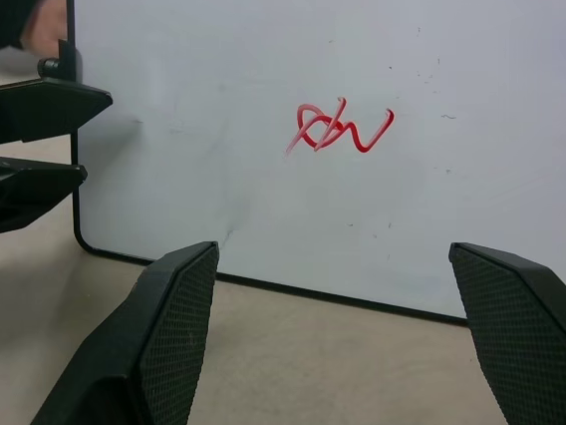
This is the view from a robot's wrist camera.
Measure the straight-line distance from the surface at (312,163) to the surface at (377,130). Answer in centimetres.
About 4.0 cm

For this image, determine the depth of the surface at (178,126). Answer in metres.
About 0.231 m

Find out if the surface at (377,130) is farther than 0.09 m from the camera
Yes

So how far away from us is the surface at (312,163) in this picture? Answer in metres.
About 0.223 m

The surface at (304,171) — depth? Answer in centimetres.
About 22.5 cm

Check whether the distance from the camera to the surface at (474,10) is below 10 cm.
No

